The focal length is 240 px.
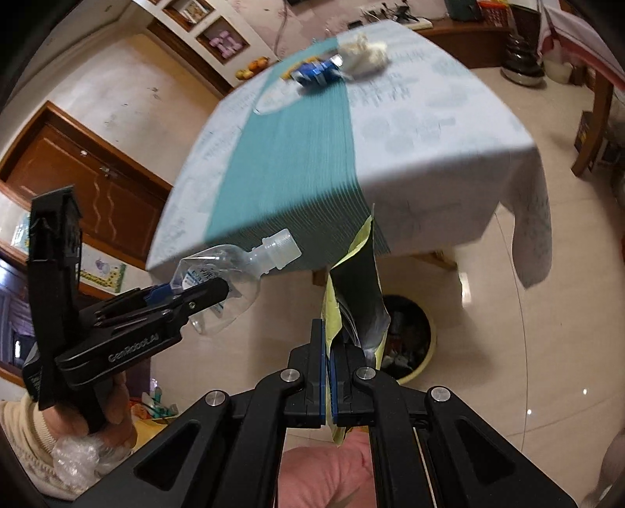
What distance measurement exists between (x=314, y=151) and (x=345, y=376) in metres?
0.291

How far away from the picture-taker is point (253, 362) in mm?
1101

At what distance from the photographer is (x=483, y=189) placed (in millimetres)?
215

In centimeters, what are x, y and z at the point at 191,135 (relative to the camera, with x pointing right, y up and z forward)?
(-171.8, 171.8, 246.7)

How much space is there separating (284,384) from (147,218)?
2801 millimetres

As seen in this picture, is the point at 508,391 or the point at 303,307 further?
the point at 303,307

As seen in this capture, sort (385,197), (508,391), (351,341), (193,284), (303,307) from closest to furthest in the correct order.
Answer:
(351,341) < (193,284) < (385,197) < (508,391) < (303,307)

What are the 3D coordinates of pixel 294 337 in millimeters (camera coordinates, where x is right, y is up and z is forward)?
(-126, -315, 1037)

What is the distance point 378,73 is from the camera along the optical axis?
309 mm

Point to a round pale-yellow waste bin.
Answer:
(410,336)

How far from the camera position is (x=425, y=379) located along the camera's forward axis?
28.47 inches

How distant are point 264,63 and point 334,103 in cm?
172.6

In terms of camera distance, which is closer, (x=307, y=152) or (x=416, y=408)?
(x=416, y=408)

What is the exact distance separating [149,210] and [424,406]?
2.873m

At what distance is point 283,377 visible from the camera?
0.078m

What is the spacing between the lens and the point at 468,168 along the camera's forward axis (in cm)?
20.1

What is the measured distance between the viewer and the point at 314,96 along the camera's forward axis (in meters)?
0.350

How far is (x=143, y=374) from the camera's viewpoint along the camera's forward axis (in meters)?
1.587
